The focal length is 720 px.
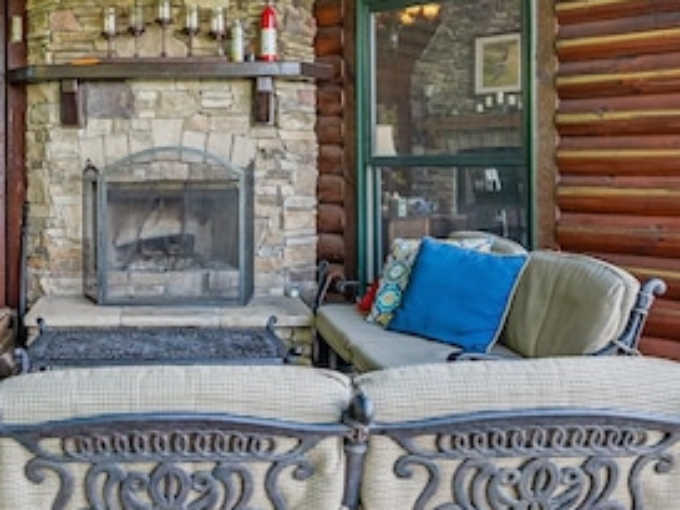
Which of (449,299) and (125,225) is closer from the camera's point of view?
(449,299)

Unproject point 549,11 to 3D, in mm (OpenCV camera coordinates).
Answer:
(1055, -1298, 4019)

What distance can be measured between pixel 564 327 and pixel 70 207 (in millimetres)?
2757

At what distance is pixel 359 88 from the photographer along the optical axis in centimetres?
466

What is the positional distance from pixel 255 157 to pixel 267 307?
0.91 m

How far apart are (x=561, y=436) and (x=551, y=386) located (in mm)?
91

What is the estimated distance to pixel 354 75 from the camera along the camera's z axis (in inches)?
183

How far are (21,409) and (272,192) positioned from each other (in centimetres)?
333

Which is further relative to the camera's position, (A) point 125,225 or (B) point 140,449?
(A) point 125,225

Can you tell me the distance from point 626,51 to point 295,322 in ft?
7.06

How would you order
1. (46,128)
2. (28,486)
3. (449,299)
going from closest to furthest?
(28,486) < (449,299) < (46,128)

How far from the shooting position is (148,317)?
3956mm

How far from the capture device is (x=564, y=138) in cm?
409

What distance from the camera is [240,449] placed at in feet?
4.36

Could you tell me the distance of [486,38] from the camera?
4.28m

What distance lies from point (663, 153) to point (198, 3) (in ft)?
8.44

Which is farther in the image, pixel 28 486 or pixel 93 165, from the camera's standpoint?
pixel 93 165

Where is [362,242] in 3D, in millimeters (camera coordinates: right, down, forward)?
(106, -96, 4797)

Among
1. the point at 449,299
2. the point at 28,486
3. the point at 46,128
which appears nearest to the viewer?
the point at 28,486

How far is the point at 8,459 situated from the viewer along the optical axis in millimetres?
1242

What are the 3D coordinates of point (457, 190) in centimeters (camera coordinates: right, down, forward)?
(64, -40, 451)

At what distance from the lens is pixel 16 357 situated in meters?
2.72

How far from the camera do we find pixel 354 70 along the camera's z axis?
4656mm
